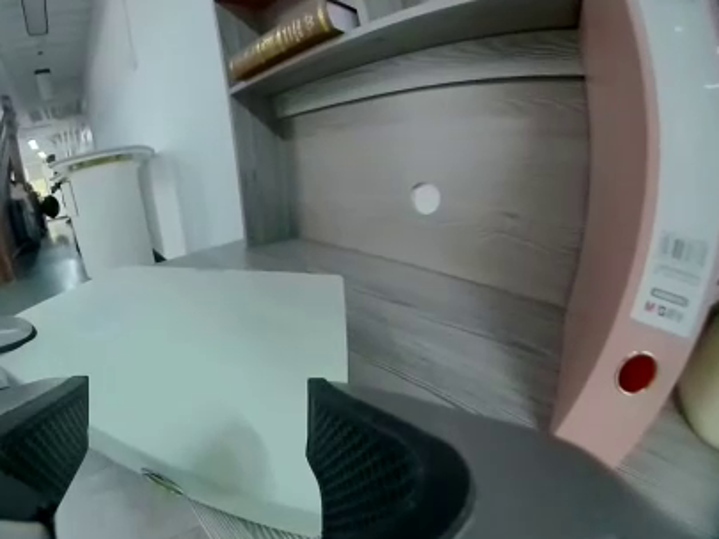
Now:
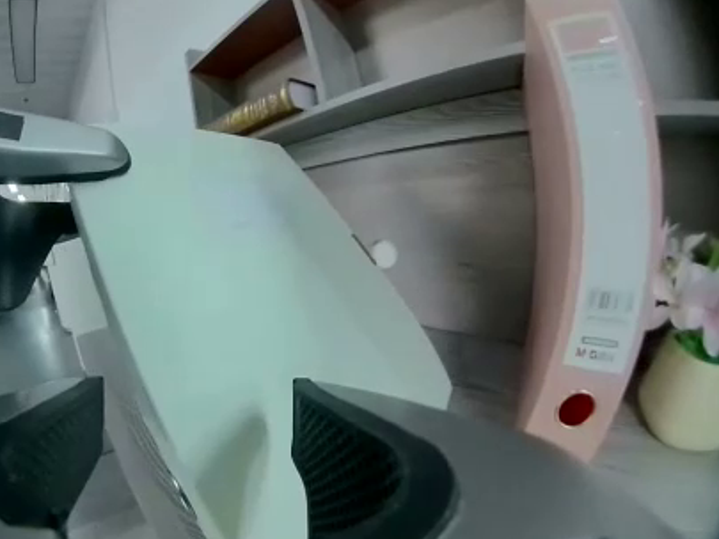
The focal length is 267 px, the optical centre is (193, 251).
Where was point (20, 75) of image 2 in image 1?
[32, 27]
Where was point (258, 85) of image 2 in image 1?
[290, 12]
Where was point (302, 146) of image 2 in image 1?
[342, 77]
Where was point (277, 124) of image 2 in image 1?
[314, 49]
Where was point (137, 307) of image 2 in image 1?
moved
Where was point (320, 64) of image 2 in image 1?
out of view
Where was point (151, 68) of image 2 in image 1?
[171, 5]
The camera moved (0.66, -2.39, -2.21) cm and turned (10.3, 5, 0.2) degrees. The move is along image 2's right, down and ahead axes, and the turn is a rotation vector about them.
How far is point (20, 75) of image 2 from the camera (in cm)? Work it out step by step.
Match in image 1: (32, 27)
Lens distortion: too large to triangulate
Depth ≈ 200.2 cm
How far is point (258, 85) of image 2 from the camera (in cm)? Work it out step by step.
Match in image 1: (290, 12)
Lens distortion: too large to triangulate
Depth ≈ 54.7 cm
